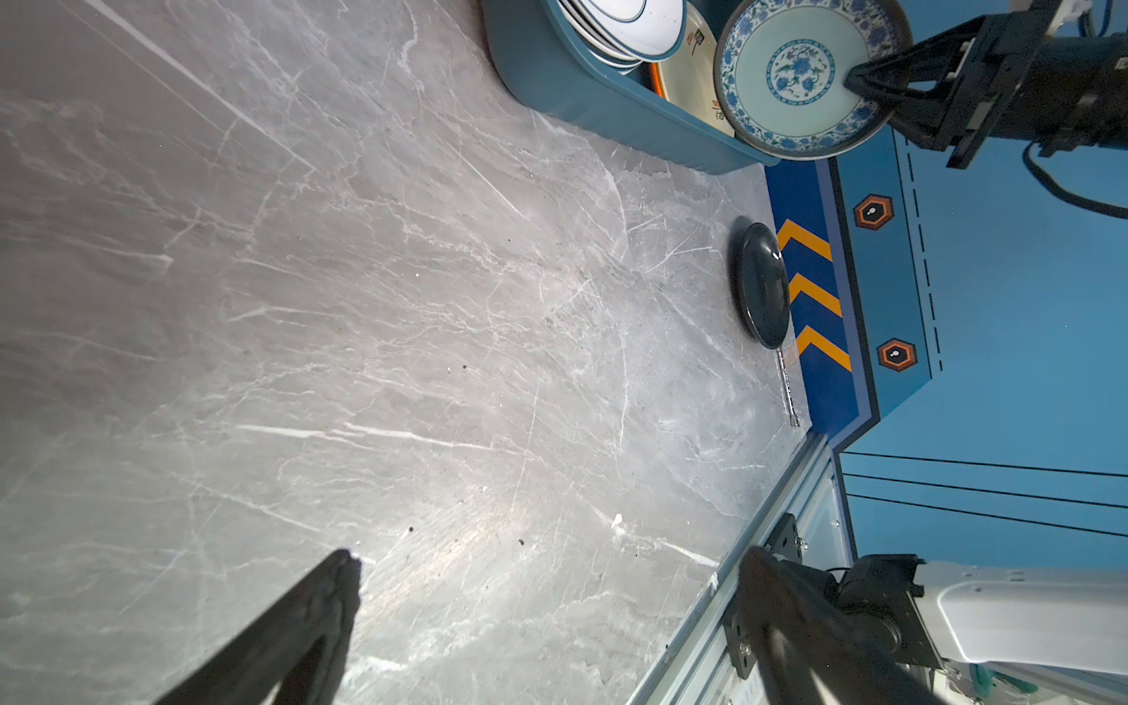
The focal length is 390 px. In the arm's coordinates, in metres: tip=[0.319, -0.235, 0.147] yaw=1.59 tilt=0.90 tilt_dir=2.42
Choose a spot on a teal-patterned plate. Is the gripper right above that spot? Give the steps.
Teal-patterned plate: pixel (799, 74)
Going straight down, the gripper lands at: (368, 490)
Offset right in the picture ≈ 0.300 m
Offset up in the picture ≈ 0.304 m
Picture right, in the arm's axes = (cos(yaw), sin(yaw)) = (cos(1.59), sin(1.59)) = (-0.019, 1.000)
Picture up, in the arm's axes = (-sin(yaw), cos(yaw)) = (-1.000, -0.019)
Move = offset right × picture right + offset up × picture up = 0.300 × (-0.019, 1.000) + 0.304 × (-1.000, -0.019) = (-0.310, 0.294) m
Target = tip + move = (0.319, -0.235) + (-0.310, 0.294) = (0.009, 0.059) m
Length of the move = √((-0.310)² + 0.294²) = 0.427 m
Lined up (within 0.02 m)? 0.427 ≥ 0.02, so no
